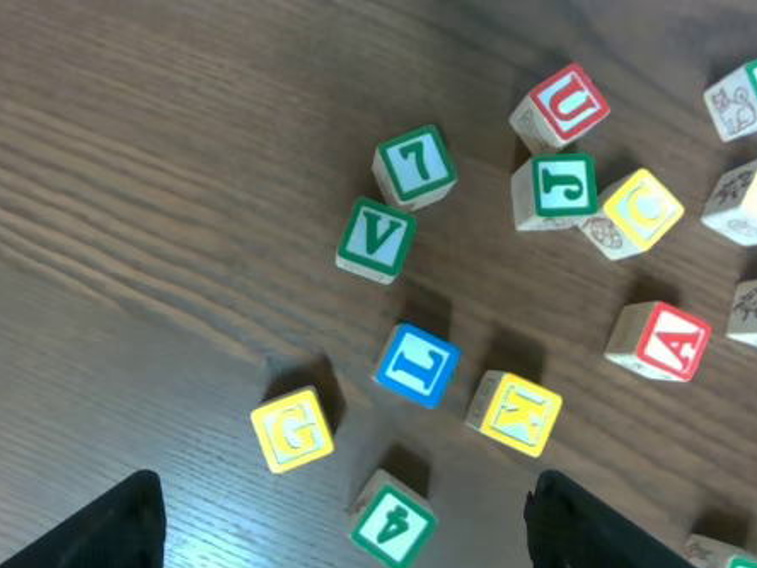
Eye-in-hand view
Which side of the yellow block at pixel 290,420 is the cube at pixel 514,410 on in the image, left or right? Right.
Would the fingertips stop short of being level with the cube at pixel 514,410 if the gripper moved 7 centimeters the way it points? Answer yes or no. Yes.
